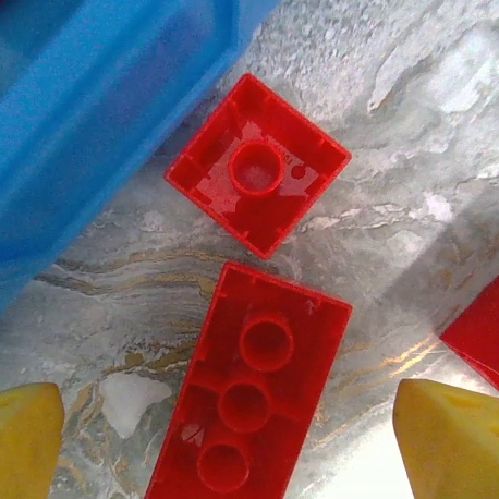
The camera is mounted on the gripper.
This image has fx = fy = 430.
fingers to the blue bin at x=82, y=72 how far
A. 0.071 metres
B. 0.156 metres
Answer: A
